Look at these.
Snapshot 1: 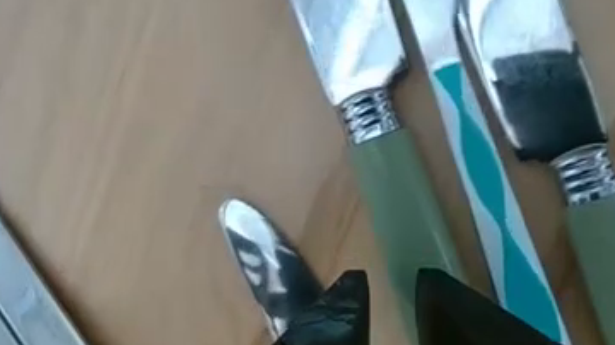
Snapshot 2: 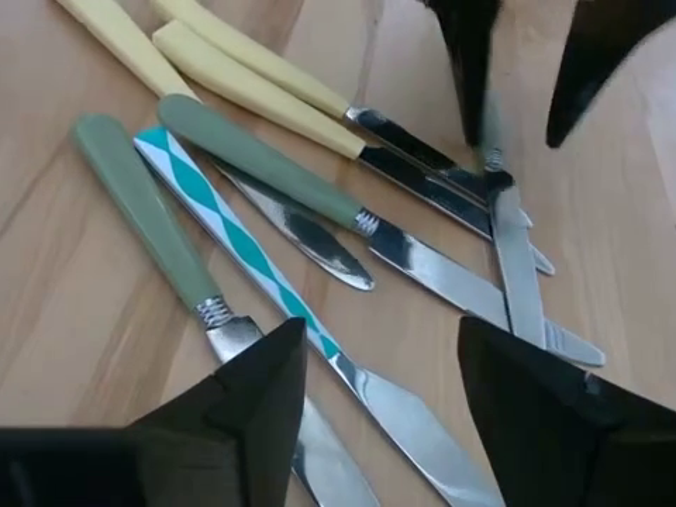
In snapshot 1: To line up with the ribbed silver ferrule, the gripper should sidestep right.
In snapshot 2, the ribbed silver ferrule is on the left.
